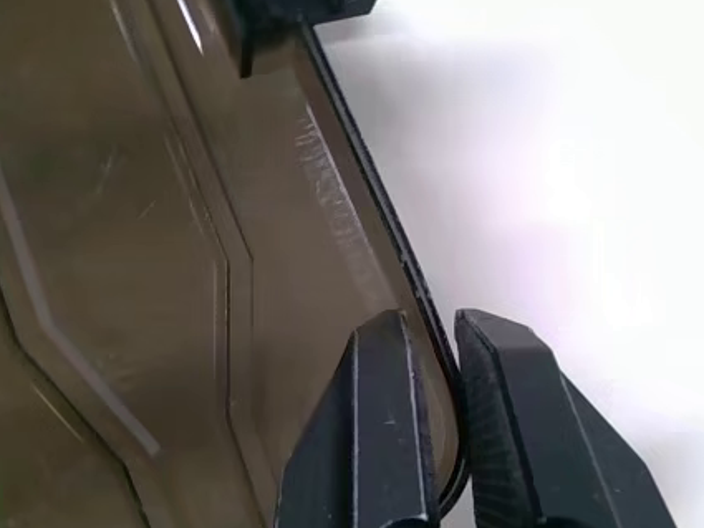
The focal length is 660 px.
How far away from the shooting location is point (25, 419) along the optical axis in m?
0.10

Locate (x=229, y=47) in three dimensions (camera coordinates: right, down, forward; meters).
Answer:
(-0.021, -0.038, 0.116)

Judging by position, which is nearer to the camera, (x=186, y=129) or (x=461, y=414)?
(x=461, y=414)

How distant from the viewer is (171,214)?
0.12 meters

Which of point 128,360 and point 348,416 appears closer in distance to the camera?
point 348,416

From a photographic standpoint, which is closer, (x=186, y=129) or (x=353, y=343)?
(x=353, y=343)

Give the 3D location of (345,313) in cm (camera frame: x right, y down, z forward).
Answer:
(-0.1, 0.8, 10.6)

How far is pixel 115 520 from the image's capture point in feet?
0.32

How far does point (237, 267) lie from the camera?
112 millimetres

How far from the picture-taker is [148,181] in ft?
0.38

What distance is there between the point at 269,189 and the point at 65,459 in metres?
0.06

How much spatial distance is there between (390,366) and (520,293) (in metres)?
0.07

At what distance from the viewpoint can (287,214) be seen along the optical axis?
112 mm

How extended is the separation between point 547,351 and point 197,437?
2.22 inches

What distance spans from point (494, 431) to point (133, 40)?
0.320ft

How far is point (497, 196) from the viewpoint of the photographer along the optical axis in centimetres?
14.6

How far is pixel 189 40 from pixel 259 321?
0.179 ft

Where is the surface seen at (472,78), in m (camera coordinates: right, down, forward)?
(0.029, -0.044, 0.157)

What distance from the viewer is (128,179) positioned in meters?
0.12

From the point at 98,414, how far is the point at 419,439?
0.194 ft

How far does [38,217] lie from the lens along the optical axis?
0.368 ft
